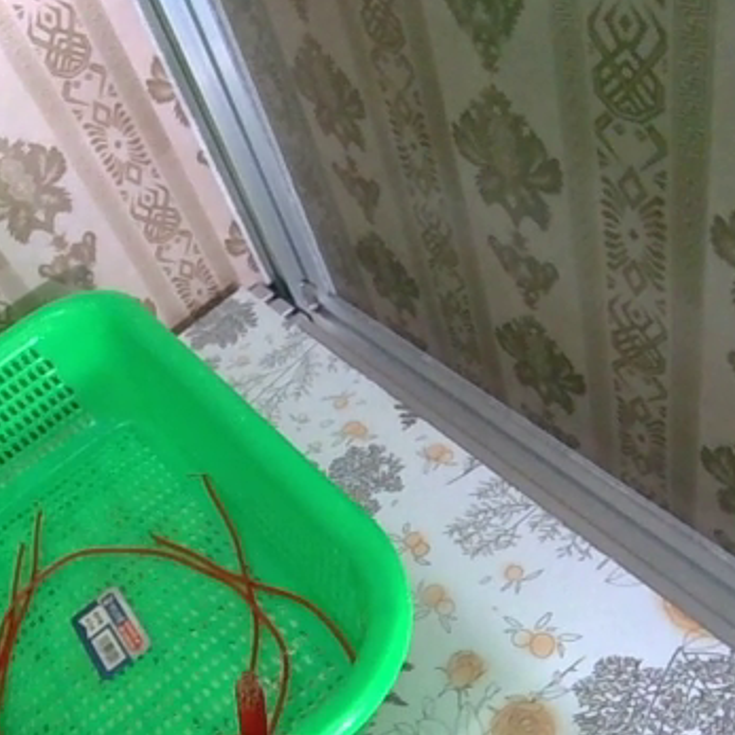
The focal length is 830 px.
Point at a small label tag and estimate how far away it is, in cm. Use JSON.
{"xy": [111, 632], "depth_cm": 48.8}
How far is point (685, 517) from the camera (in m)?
0.45
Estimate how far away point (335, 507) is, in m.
0.37
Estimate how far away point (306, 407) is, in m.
0.55
